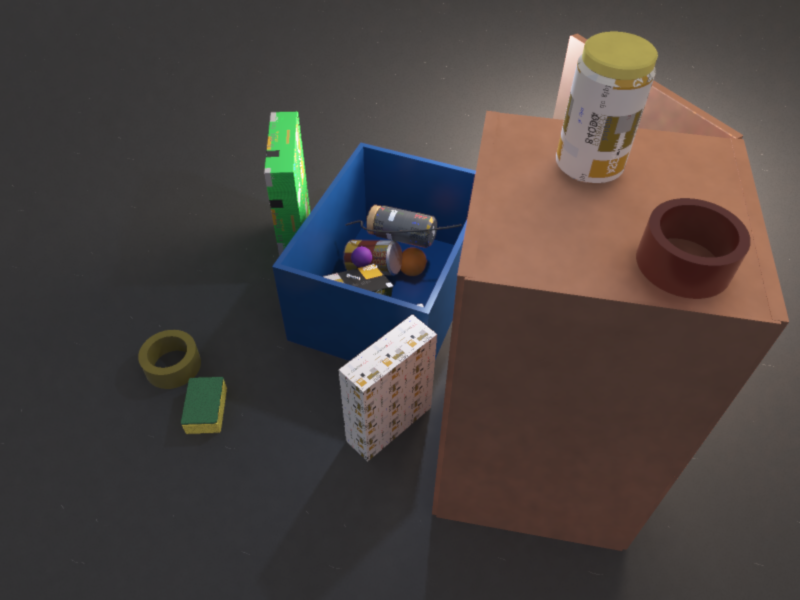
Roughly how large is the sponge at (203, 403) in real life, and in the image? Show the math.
Actual size ≈ 10.4 cm
Endpoints: (200, 432), (207, 377)
Size in pixels = √((207 − 200)² + (432 − 377)²) = 55 px
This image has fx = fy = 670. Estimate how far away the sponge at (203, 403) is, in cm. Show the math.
Distance = focal length × actual size ÷ size in pixels = 670 × 10.4 ÷ 55 = 126.7 cm
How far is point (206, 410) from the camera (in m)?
1.222
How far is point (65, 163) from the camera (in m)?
1.749
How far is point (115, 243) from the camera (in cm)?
155.7
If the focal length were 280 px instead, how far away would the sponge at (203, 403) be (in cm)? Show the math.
Distance = focal length × actual size ÷ size in pixels = 280 × 10.4 ÷ 55 = 52.9 cm
